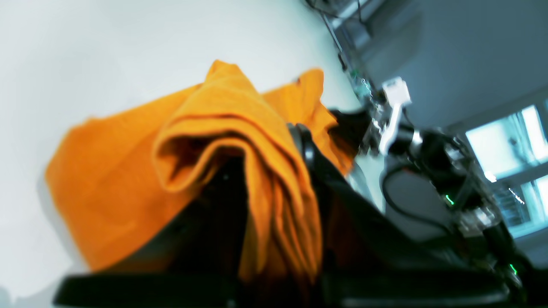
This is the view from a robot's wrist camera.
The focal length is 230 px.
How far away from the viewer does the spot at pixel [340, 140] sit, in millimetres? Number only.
421

